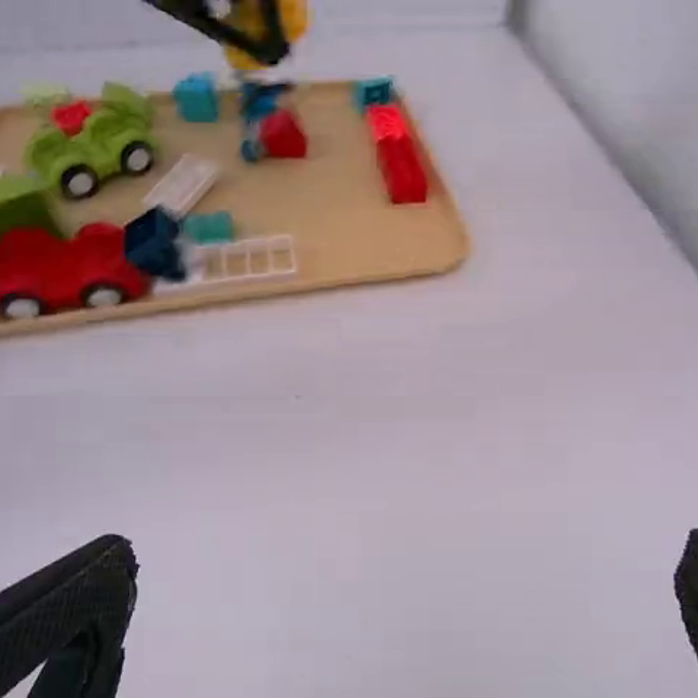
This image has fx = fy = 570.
Are the gripper fingertips closer than 73 cm to the red car at (64, 268)? yes
Are the gripper fingertips closer than 47 cm to the wooden tray at (349, 261)? yes
